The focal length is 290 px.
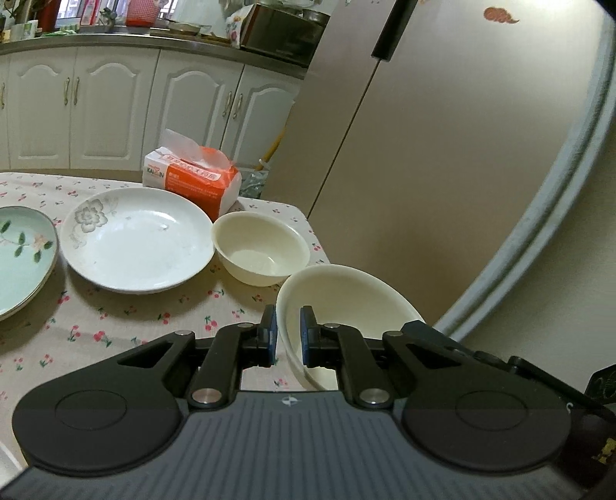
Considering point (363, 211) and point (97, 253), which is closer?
point (97, 253)

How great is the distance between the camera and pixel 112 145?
3.568ft

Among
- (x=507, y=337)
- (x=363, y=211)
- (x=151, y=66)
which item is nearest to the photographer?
(x=507, y=337)

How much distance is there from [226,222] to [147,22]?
1.584m

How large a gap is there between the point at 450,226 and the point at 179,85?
1.209 m

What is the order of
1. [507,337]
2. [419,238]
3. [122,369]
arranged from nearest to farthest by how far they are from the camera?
[122,369]
[507,337]
[419,238]

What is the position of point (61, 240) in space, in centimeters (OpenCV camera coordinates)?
(-22.6, -0.5, 21.2)

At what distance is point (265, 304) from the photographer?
0.905ft

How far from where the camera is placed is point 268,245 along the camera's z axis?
1.144 ft

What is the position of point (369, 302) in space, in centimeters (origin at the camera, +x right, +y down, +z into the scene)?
(5.3, 4.1, 20.0)

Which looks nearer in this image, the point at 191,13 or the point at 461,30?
the point at 461,30

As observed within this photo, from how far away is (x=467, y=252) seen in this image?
0.330 metres

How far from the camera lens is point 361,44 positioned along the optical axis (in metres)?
0.623

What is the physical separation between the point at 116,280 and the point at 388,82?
622mm

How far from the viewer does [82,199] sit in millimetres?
292

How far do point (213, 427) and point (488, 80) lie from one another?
49.3cm

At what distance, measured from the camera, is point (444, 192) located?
1.295ft

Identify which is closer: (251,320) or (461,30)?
(251,320)

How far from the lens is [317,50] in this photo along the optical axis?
82.5cm

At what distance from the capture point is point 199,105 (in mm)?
1157

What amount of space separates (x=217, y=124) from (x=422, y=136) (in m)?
1.064

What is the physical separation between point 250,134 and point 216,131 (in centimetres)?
17.1

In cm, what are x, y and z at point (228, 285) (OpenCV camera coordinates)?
(-6.6, 4.0, 27.9)
